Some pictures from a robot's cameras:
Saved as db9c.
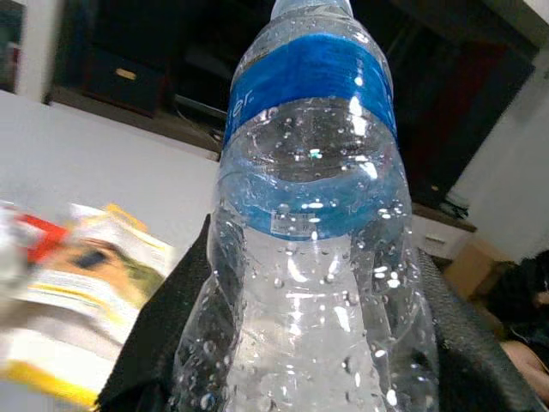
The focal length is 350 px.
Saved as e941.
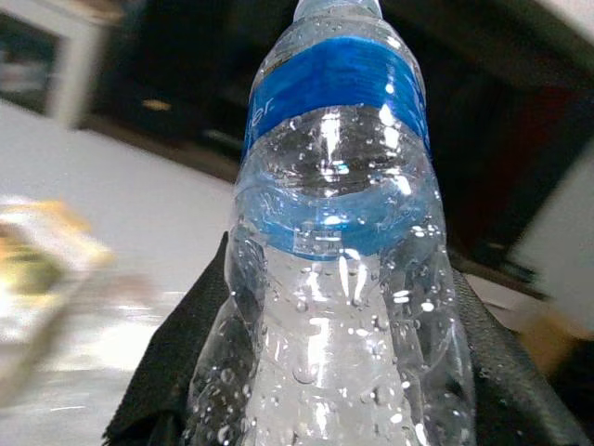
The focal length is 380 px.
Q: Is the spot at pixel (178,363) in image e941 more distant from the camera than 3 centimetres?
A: Yep
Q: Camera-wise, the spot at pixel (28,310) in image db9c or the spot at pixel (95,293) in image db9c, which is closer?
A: The spot at pixel (28,310) in image db9c
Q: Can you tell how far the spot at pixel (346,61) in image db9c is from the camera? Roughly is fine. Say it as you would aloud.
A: Eight centimetres
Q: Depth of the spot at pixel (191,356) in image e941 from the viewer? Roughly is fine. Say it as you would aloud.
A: Six centimetres
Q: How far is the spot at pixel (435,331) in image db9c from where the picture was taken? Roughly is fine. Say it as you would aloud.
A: Six centimetres
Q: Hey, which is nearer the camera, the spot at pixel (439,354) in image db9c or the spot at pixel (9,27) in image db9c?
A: The spot at pixel (439,354) in image db9c
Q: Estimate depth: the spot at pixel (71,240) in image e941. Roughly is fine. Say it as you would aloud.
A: Thirty-four centimetres
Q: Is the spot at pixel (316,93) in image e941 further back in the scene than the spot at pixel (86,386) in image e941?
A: Nope
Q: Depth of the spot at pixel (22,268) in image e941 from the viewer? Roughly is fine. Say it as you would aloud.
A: Twenty-six centimetres
